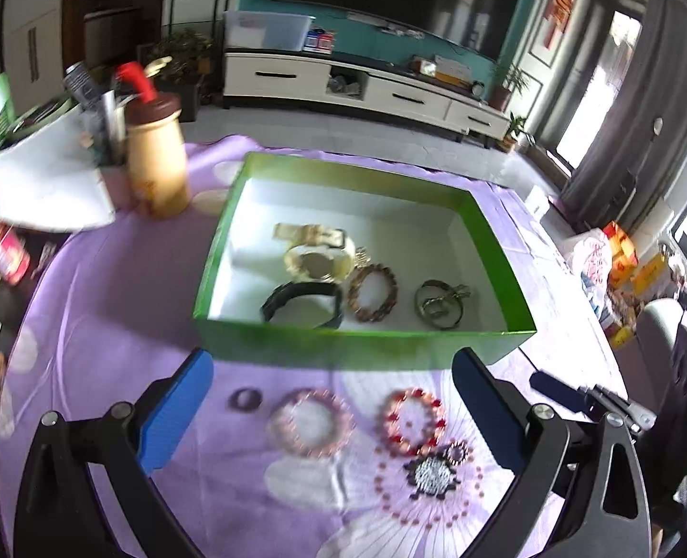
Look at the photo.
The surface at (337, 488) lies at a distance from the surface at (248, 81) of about 6 feet.
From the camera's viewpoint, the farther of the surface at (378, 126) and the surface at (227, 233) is the surface at (378, 126).
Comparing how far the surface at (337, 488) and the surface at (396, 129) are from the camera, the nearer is the surface at (337, 488).
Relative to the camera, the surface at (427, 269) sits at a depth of 1 foot.
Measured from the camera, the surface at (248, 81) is 4 feet away.
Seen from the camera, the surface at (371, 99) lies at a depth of 5 feet.
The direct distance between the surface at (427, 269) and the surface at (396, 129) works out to 6 feet.
